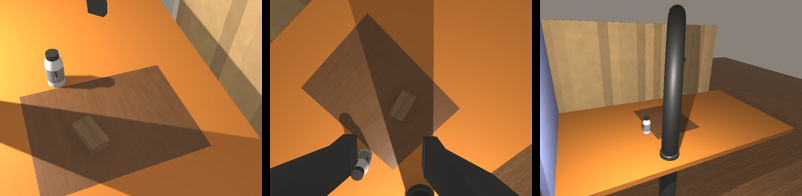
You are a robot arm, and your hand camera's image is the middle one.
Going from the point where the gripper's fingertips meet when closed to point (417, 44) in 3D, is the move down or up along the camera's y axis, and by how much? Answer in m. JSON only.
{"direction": "up", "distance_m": 0.180}

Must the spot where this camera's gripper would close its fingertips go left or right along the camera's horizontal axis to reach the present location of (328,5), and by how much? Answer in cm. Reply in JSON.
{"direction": "left", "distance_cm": 17.7}

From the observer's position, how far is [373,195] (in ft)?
1.57

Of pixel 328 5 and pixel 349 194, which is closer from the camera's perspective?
pixel 328 5

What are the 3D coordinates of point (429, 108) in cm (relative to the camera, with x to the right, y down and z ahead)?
(8.1, 3.0, 43.2)

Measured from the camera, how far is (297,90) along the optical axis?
1.391 ft

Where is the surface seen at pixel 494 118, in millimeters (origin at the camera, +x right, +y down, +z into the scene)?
(268, 58, 437)

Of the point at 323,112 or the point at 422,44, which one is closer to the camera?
the point at 422,44

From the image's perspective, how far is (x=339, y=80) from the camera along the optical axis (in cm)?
41.9

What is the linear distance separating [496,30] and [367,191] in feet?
1.95

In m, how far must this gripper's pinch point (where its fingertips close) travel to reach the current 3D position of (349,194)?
0.48

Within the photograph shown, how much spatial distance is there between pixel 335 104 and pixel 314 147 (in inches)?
5.96

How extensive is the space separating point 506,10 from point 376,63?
0.36 m

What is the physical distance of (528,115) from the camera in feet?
1.43

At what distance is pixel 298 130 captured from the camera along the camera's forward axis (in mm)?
444

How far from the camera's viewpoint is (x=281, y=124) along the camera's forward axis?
441 millimetres

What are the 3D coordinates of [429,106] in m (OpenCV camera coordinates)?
(0.080, 0.024, 0.431)

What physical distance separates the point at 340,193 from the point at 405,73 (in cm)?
42.3

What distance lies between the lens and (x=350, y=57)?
40.9cm

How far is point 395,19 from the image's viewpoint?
15.47 inches

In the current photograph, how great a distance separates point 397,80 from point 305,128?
304 mm

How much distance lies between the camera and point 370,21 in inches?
15.50

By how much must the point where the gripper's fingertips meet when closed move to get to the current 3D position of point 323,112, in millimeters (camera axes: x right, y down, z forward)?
(-213, 5, 321)

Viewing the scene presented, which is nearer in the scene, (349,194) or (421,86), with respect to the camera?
(421,86)

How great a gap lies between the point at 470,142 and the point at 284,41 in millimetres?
588
